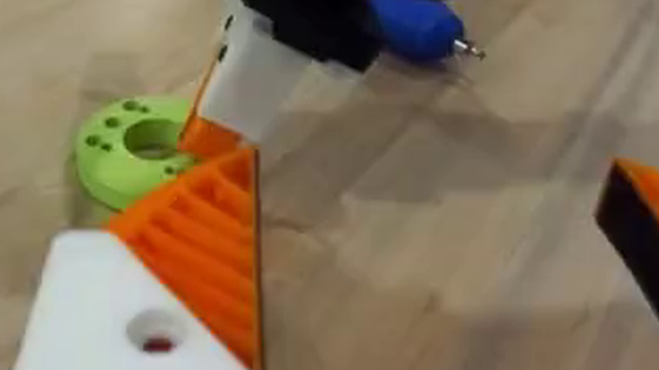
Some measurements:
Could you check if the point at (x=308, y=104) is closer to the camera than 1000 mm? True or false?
True

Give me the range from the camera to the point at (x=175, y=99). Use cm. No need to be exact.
It's 49 cm away.

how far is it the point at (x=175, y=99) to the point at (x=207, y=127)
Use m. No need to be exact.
I get 0.14 m.

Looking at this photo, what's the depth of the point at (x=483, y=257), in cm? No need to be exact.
The point at (x=483, y=257) sits about 42 cm away.

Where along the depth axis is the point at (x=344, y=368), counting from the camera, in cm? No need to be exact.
Its depth is about 35 cm.

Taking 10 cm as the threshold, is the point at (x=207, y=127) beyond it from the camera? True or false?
True

